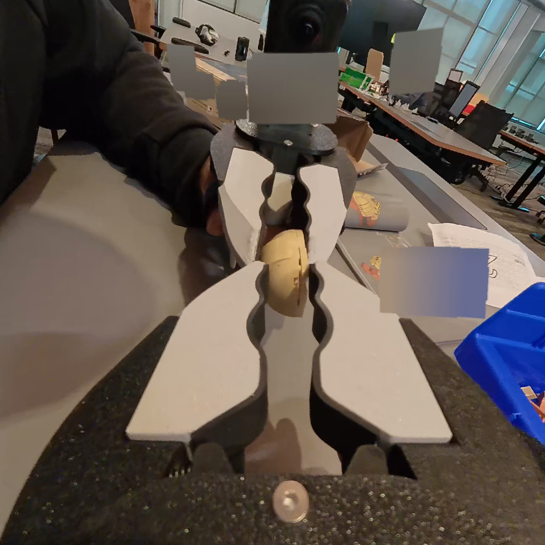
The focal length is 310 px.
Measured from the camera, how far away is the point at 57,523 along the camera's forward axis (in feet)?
0.164

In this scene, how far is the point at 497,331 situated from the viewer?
217 millimetres

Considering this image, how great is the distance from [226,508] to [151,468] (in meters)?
0.018

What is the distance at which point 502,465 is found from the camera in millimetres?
54

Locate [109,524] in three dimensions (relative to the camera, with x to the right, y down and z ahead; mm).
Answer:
(-24, 38, 46)

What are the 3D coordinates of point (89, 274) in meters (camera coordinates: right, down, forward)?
(-0.135, 0.003, 0.240)

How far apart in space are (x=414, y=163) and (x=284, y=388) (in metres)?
0.814

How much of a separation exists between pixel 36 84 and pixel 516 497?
1.229 ft

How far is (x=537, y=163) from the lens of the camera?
404.4 centimetres

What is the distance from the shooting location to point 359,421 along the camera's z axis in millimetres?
63

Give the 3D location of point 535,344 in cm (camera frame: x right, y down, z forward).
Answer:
(20.2, 5.7, 22.3)

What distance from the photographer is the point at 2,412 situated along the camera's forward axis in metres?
0.157

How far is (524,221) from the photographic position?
3.992 meters

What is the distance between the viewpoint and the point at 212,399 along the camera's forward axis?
69mm

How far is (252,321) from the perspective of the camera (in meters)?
0.094
